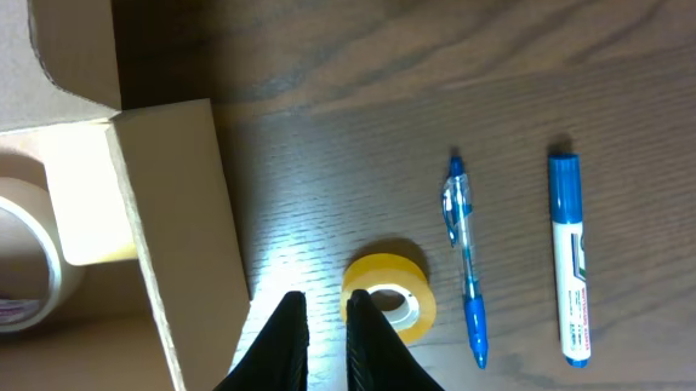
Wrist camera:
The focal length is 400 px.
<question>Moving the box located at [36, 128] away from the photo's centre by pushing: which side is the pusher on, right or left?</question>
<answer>right</answer>
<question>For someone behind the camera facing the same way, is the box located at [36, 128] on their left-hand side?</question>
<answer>yes</answer>
